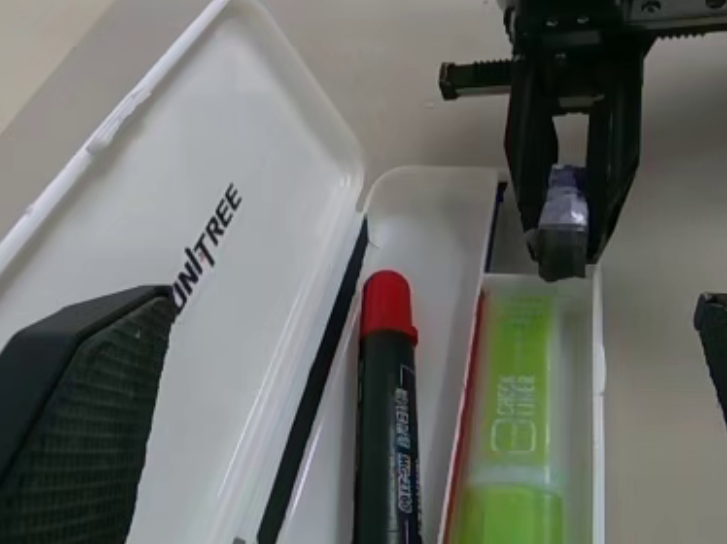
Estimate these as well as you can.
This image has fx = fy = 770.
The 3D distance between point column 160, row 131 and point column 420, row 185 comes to 13.8 centimeters.
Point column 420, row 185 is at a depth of 32.2 centimeters.
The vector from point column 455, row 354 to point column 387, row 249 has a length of 6.0 centimeters.
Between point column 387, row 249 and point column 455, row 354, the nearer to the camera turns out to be point column 455, row 354.
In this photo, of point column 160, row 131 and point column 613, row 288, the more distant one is point column 613, row 288.
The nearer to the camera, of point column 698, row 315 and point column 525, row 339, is point column 698, row 315.
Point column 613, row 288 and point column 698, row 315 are 16.2 centimeters apart.
